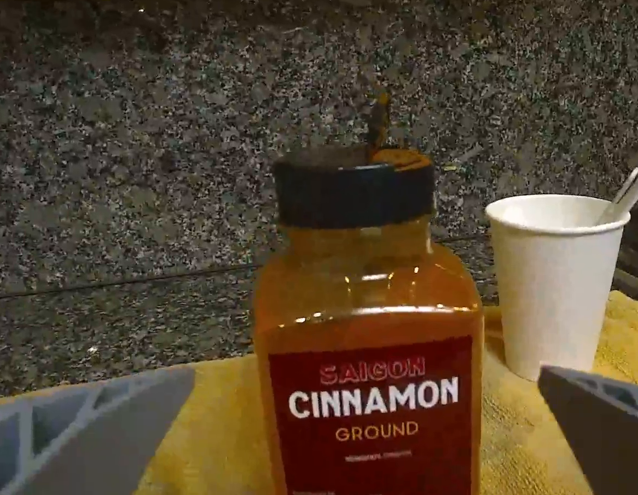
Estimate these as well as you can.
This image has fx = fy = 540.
What margin of depth does point (420,47) have over the bottle @ (365,369)?
Options: 256 mm | 406 mm
=> 406 mm
Less than 700 mm from the camera: is that where point (119,17) is?
Options: No | Yes
=> Yes
Please report the distance between the lens and point (473,484).
Options: 180 mm | 98 mm
=> 180 mm
is point (389,81) nearer to camera compared to point (383,429)
Options: No | Yes
=> No
What is the distance between the camera and point (454,259)?
Options: 272 mm | 91 mm | 131 mm | 189 mm
=> 189 mm
How far does point (38,268) lie from the point of view of this shot?
Options: 1850 mm | 1019 mm | 561 mm | 3360 mm
=> 561 mm
Please compute the straight-line distance between the bottle @ (365,369) and point (454,259).
Options: 54 mm | 239 mm | 26 mm | 114 mm
=> 54 mm
